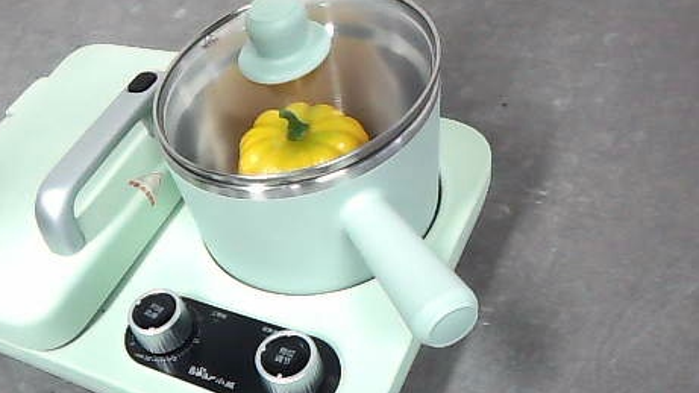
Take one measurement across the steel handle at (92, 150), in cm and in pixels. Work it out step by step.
Physical size ≈ 11.0 cm
Opposite edges: (47, 245), (121, 92)
Size in the image = √((121 - 47)² + (245 - 92)²) = 170 px
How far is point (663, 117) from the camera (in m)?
0.48
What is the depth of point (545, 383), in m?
0.39
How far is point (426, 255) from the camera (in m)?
0.31
